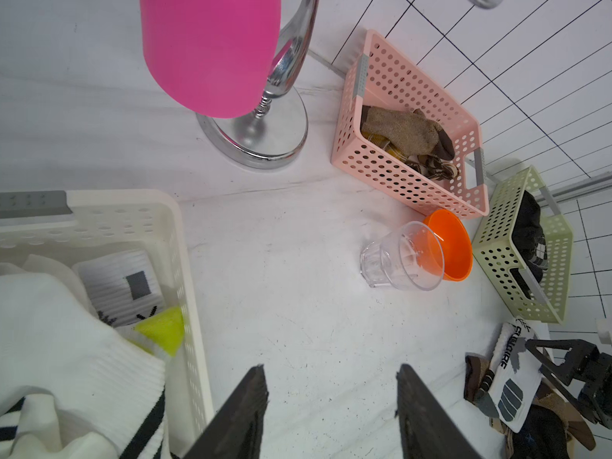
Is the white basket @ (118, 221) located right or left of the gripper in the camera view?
left

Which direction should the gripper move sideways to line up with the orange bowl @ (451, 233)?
right

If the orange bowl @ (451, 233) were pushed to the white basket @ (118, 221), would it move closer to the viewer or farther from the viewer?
closer

